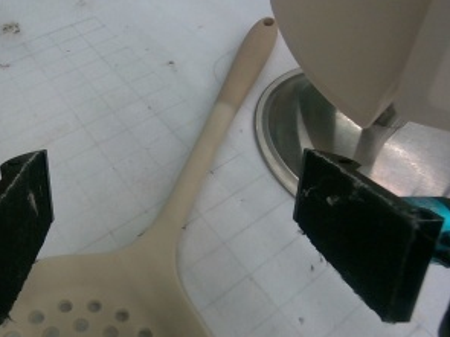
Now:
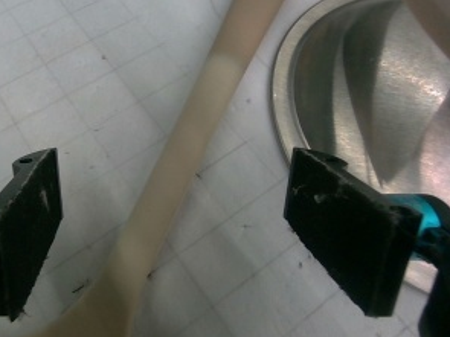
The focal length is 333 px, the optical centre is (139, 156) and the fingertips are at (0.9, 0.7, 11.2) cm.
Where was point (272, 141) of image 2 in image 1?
[256, 153]
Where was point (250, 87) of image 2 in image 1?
[241, 123]
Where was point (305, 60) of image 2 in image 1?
[275, 107]
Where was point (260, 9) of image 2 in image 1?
[243, 77]
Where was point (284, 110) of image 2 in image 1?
[263, 135]
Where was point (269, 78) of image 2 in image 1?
[253, 117]
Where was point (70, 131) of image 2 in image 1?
[131, 149]
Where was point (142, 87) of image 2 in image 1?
[174, 124]
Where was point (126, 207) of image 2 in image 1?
[167, 191]
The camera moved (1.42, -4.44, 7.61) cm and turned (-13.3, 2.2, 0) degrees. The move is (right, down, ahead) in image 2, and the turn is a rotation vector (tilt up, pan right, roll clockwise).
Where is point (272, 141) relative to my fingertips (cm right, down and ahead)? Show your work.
Same point in image 1: (256, 153)
Lens distortion: small
Corrected for the turn = (256, 153) rotated by (13.3, -2.2, 0) degrees = (245, 75)
Shift in y = 75 - 141 = -66 px
Pixels from centre = 75 - 156 = -81 px
Depth = (focal length * move down - pixels from centre * move ahead) / shift = (333 * (-4.44) - (-81) * 7.61) / (-66) = (-1478.52 - (-616.41)) / (-66) = -862.11 / (-66) = 13.1 cm
Right of the camera = (x - centre x) * depth / focal length = (272 - 139) * 13.1 / 333 = 5.2 cm
Down from the camera = (y - centre y) * depth / focal length = (141 - 156) * 13.1 / 333 = -0.6 cm
From the fingertips = (right, down, depth) - fingertips = (5.2, -0.6, 13.1) - (0.9, 0.7, 11.2) = (4.3, -1.3, 1.9) cm
If I closed now, would that point be between the fingertips? no
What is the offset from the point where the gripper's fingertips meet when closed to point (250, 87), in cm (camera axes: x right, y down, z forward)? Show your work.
Same point in image 1: (241, 123)
Lens distortion: small
Corrected for the turn = (241, 123) rotated by (13.3, -2.2, 0) degrees = (232, 42)
Shift in y = 42 - 87 = -45 px
Pixels from centre = 42 - 156 = -114 px
Depth = (focal length * move down - pixels from centre * move ahead) / shift = (333 * (-4.44) - (-114) * 7.61) / (-45) = (-1478.52 - (-867.54)) / (-45) = -610.98 / (-45) = 13.6 cm
Right of the camera = (x - centre x) * depth / focal length = (250 - 139) * 13.6 / 333 = 4.5 cm
Down from the camera = (y - centre y) * depth / focal length = (87 - 156) * 13.6 / 333 = -2.8 cm
From the fingertips = (right, down, depth) - fingertips = (4.5, -2.8, 13.6) - (0.9, 0.7, 11.2) = (3.6, -3.5, 2.4) cm
If I closed now, would that point be between the fingertips? no
